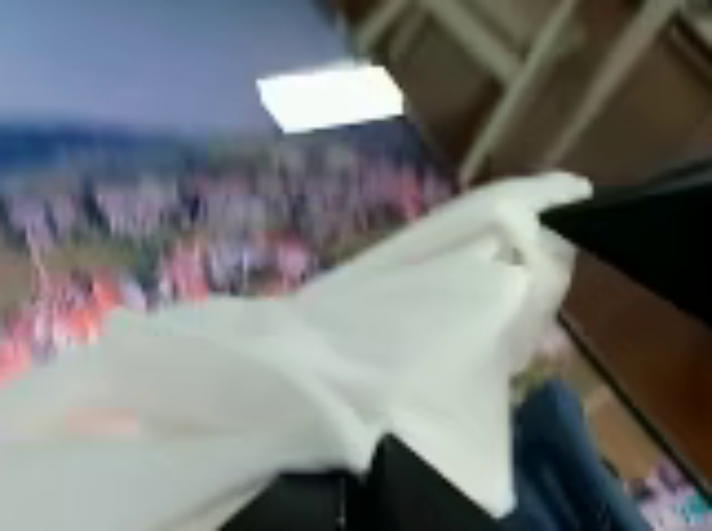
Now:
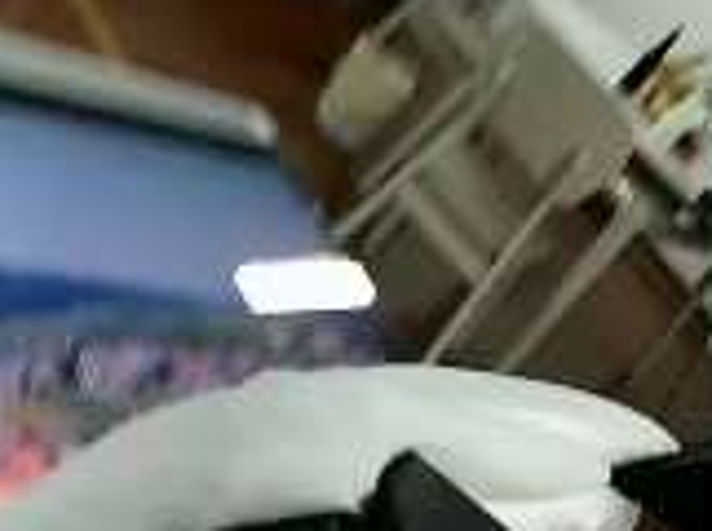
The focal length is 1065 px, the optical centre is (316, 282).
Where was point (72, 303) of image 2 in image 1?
[92, 141]
